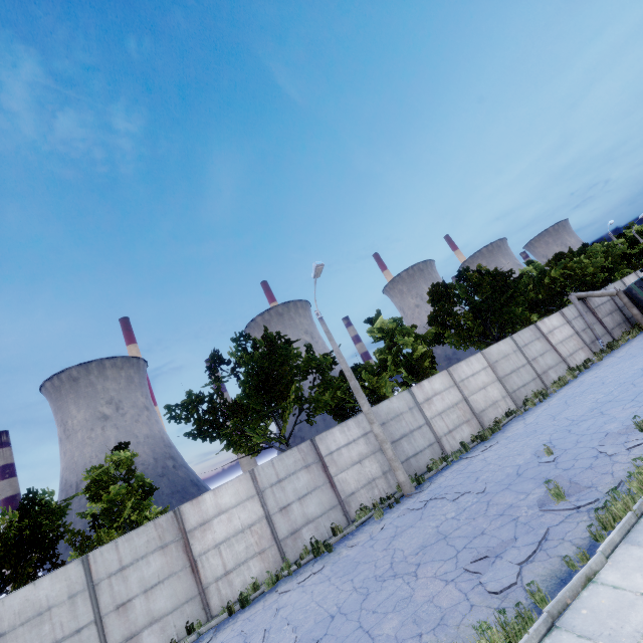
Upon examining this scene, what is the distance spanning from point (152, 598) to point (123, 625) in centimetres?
96

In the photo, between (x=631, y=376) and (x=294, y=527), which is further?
(x=631, y=376)

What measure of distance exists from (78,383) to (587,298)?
9741cm

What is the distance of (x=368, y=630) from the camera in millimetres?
6457

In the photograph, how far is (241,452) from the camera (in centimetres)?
1812

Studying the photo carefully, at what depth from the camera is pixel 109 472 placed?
15.2 metres

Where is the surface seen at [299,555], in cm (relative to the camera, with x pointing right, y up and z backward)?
(-81, -875, -1204)

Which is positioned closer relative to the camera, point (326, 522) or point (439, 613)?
point (439, 613)

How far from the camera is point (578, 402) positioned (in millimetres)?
14086

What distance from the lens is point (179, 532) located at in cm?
1159

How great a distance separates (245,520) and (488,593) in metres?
9.36

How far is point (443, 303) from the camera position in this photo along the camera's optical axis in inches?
1066

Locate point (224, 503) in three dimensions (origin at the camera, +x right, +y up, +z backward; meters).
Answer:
(-3.76, -7.06, -12.45)

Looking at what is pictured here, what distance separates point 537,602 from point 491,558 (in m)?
1.82

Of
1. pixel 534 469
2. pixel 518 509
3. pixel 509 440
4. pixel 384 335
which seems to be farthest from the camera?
pixel 384 335

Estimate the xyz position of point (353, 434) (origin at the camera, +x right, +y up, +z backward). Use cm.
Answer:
(147, -526, -1496)

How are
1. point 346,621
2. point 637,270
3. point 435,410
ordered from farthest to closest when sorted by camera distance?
point 637,270, point 435,410, point 346,621

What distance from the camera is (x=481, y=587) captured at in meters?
6.05

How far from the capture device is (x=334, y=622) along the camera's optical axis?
7.29 metres

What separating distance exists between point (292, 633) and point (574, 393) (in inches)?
628

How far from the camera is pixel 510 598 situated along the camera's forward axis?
5.45 metres

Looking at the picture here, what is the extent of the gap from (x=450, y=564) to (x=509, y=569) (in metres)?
1.53

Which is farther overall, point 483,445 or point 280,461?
point 483,445
